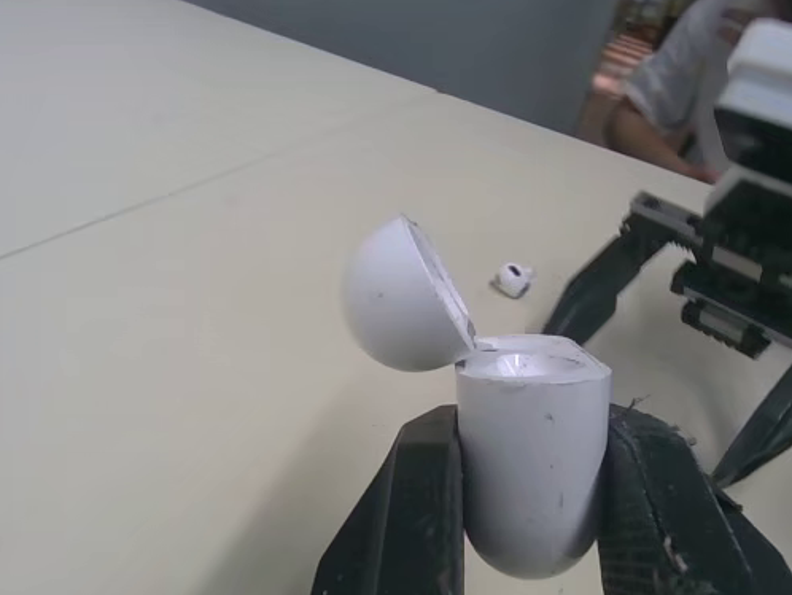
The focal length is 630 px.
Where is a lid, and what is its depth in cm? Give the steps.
Pixel: (403, 296)
Opposite edges: (364, 239), (435, 368)
Size in the image = √((435 - 364)² + (368 - 239)²) = 147 px
True size ≈ 2.0 cm
Distance = focal length × true size / size in the image = 630 × 2.0 / 147 = 8.6 cm
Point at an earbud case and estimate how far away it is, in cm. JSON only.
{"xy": [530, 471], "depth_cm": 7.5}
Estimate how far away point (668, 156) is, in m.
0.949
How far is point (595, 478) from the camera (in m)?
0.079
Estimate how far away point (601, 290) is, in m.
0.246
